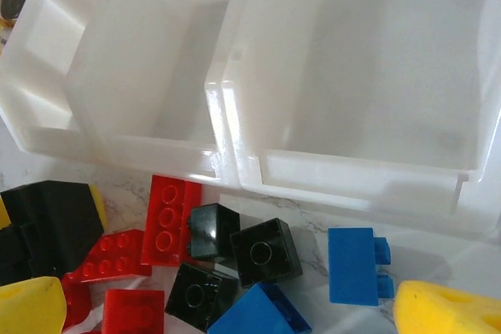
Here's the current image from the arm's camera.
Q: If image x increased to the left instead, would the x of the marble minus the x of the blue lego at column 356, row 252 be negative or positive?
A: Negative.
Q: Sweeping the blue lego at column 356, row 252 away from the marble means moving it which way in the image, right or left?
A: Left.
